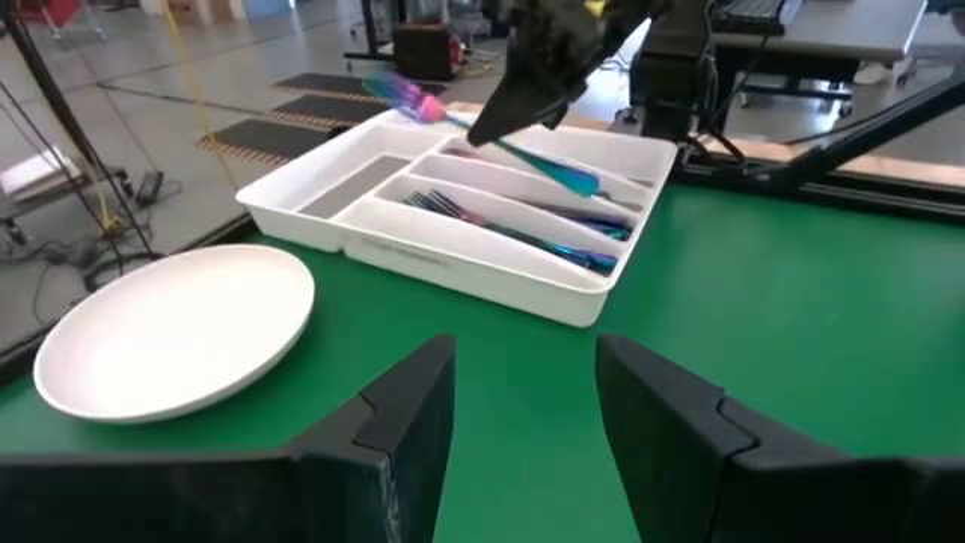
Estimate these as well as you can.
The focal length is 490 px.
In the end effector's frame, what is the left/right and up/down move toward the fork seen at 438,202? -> left by 6.1 cm; down by 4.4 cm
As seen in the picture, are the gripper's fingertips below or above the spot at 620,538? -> above
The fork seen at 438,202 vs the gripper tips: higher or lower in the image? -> higher
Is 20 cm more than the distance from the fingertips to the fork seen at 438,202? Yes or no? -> no
